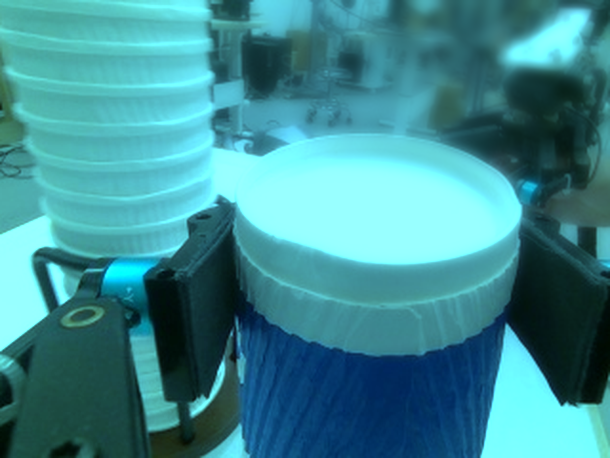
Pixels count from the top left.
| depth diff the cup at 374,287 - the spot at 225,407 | -189mm. |
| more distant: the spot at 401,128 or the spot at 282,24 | The spot at 282,24. |
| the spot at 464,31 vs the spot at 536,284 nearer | The spot at 536,284. |
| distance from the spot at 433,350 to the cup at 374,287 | 16mm. |
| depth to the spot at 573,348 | 72mm. |
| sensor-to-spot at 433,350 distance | 71mm. |
